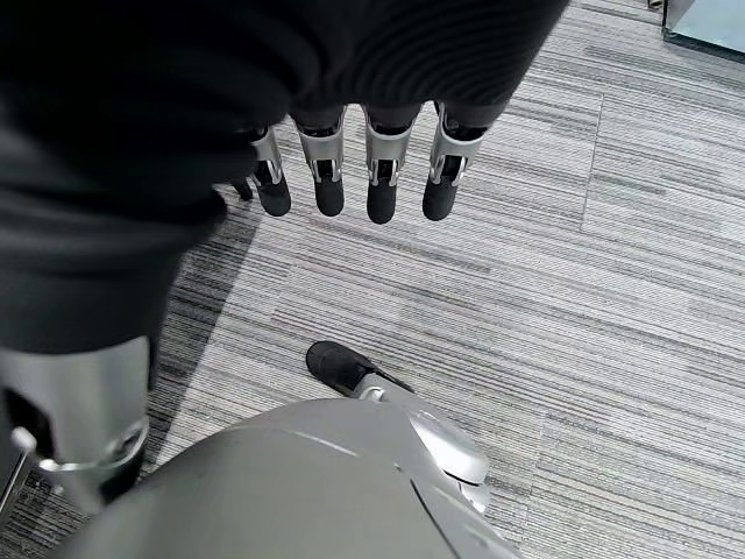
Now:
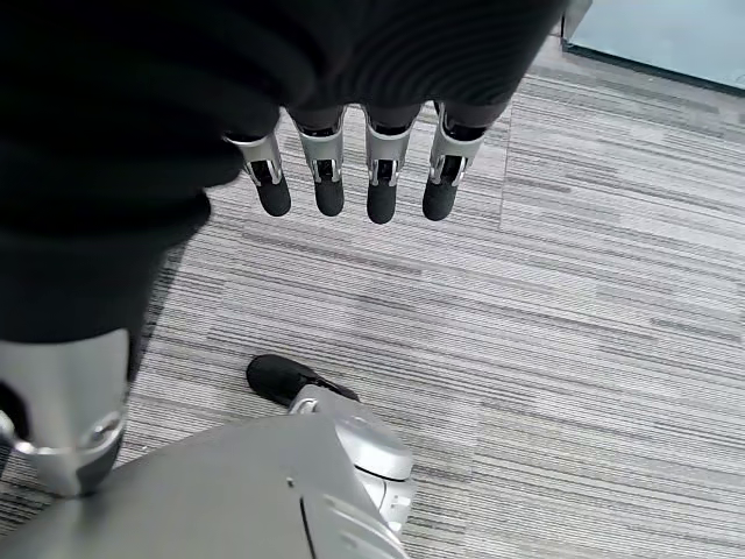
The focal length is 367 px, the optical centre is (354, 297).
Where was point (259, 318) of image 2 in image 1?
[320, 304]
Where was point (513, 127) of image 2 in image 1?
[604, 121]
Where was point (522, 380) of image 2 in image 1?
[595, 395]
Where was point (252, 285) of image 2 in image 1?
[315, 271]
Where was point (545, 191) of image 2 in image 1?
[636, 192]
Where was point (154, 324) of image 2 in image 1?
[223, 301]
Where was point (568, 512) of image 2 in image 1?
[637, 543]
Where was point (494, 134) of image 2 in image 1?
[581, 127]
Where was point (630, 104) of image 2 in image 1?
[739, 101]
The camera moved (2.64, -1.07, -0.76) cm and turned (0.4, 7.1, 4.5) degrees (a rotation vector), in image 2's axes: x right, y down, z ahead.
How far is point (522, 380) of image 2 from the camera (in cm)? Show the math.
In image 1: (595, 395)
Lens distortion: small
Corrected for the turn = (595, 395) rotated by (-0.4, -7.1, -4.5) degrees = (541, 375)
Shift in x = 541 - 522 = 19 px
Pixels from centre = 541 - 354 = 187 px
Depth = (focal length * move right - pixels from centre * move ahead) / shift = (367 * 2.64 - 187 * (-0.76)) / 19 = (968.88 - (-142.12)) / 19 = 1111 / 19 = 58.5 cm
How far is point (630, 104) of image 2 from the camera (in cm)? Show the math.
In image 1: (739, 101)
Lens distortion: too large to triangulate
Estimated depth ≈ 74.2 cm
